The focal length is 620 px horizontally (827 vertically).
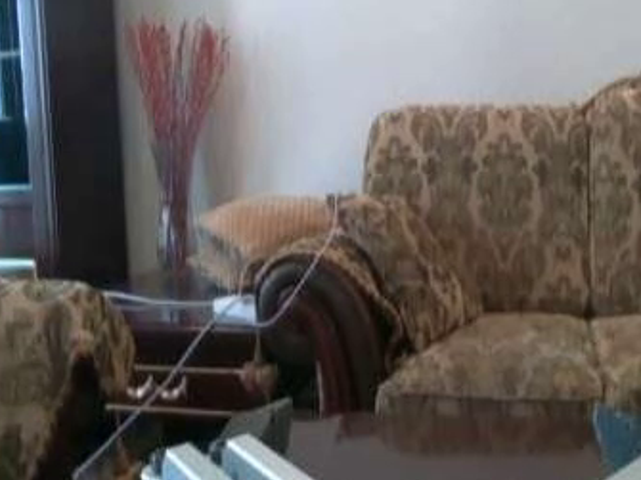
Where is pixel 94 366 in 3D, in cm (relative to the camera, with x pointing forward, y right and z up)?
(124.5, -41.6, -17.7)

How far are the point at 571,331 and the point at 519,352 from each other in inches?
10.68

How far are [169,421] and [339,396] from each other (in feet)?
1.709

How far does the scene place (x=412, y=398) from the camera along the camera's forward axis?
1404 mm

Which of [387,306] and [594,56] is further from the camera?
[594,56]

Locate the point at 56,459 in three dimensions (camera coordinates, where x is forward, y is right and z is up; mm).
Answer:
(1174, -456, -289)

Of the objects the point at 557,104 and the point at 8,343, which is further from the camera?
the point at 557,104

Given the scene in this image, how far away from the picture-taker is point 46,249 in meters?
2.461

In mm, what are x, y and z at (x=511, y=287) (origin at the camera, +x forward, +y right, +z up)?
(1869, 597, -111)

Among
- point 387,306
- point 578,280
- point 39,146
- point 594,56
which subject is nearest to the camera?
point 387,306

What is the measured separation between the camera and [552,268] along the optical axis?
1.837 metres

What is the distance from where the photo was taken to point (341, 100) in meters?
2.411

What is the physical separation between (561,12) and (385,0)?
2.145 feet

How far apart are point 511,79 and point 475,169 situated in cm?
42.0

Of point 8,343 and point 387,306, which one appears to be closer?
point 8,343

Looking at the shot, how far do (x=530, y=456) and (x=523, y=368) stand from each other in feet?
1.847

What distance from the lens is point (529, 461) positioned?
84.0 cm

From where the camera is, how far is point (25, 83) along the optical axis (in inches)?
95.12

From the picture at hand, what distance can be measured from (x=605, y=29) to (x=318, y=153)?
3.679 ft

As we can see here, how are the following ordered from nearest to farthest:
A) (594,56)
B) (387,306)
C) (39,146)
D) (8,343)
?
1. (8,343)
2. (387,306)
3. (594,56)
4. (39,146)

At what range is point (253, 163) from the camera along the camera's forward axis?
8.369 feet

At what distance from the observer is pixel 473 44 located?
7.321ft

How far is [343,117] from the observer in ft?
7.912
